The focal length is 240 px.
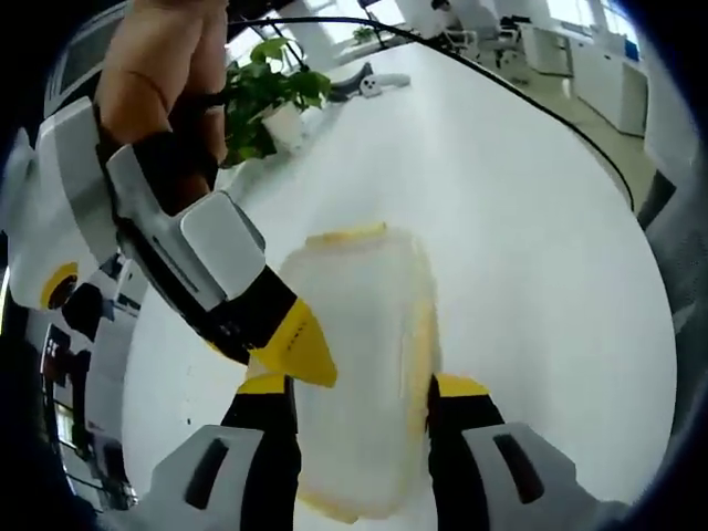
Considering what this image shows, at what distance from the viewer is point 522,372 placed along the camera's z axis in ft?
0.409

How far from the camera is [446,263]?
0.195 metres

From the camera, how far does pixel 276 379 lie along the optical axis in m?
0.093

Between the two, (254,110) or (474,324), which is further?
(254,110)

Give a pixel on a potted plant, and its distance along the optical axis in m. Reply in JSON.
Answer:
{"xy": [266, 95], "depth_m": 0.348}

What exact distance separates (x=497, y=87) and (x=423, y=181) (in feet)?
1.117

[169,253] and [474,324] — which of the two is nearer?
[169,253]

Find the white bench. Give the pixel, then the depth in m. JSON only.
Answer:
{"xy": [520, 221], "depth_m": 0.179}

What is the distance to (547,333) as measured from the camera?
12.8cm

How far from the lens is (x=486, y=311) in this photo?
16.0 cm

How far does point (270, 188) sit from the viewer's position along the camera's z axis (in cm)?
42.7

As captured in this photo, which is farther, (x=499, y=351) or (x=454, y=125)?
(x=454, y=125)

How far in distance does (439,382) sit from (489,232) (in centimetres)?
15.5

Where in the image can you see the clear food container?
(360, 387)

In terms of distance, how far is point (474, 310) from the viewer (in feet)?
0.541

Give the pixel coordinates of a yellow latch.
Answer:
[345, 233]

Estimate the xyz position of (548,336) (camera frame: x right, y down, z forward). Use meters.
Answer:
(0.140, 0.052, 0.126)

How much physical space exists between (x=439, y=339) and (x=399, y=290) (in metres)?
0.054

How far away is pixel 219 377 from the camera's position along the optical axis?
0.783 feet

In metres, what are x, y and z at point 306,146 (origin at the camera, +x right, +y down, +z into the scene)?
(-0.116, -0.267, 0.463)

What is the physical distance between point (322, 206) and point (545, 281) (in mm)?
279
